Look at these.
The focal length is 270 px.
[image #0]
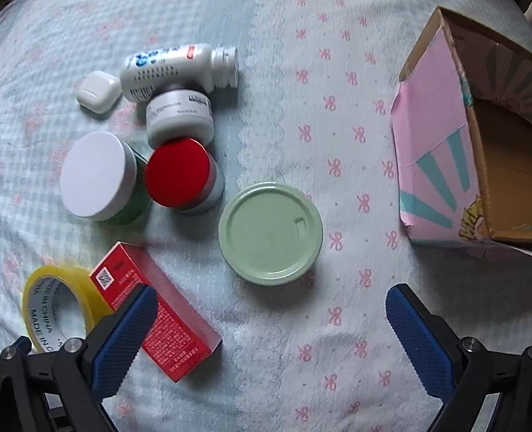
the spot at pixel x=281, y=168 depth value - 8.6 inches
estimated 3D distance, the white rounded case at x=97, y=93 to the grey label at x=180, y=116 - 5.2 inches
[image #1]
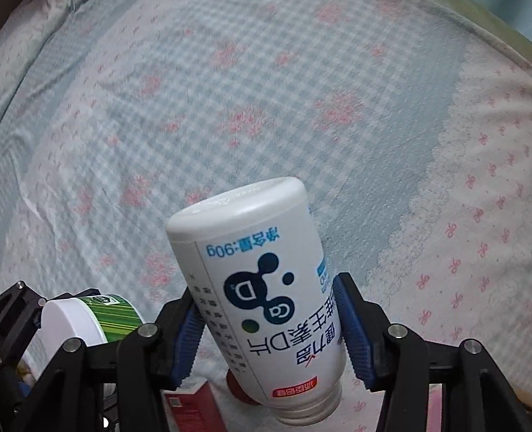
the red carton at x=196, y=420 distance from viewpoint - 8.9 inches
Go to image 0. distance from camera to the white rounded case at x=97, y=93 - 8.6 inches
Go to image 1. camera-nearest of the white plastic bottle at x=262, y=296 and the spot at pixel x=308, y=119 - the white plastic bottle at x=262, y=296
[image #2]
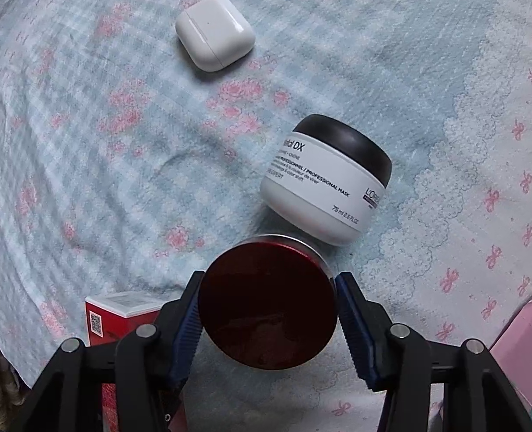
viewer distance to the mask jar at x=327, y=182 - 4.1 inches
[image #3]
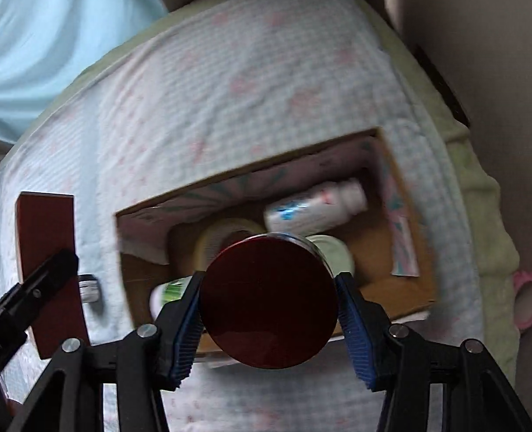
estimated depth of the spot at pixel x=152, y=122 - 16.8 inches
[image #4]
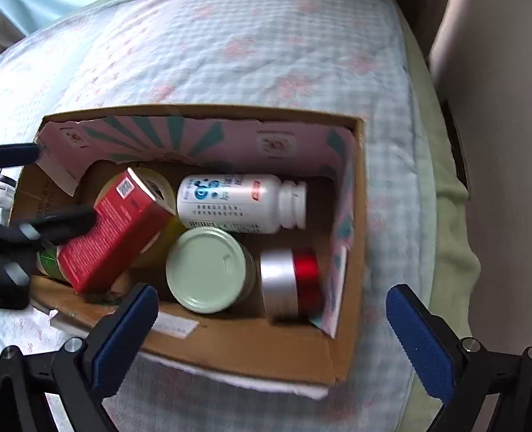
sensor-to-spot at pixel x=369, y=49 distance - 11.9 inches
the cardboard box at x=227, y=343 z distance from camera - 6.3 inches
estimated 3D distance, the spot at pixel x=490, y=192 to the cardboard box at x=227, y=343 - 18.1 inches
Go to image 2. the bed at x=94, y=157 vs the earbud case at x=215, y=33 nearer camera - the earbud case
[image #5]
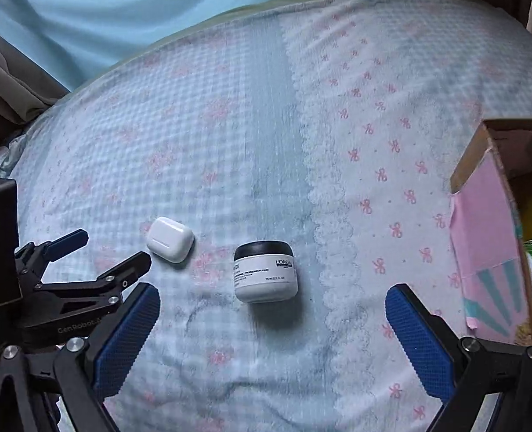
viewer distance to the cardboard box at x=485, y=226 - 6.2 inches
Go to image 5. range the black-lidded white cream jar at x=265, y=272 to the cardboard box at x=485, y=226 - 7.2 inches
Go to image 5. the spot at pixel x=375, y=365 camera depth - 7.9 inches
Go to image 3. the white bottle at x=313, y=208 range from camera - 10.8 inches
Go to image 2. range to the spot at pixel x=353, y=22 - 5.4 inches
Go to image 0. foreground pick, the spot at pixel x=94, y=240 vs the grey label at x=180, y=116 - the grey label at x=180, y=116
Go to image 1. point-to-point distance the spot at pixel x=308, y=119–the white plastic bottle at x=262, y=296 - 9.6 inches
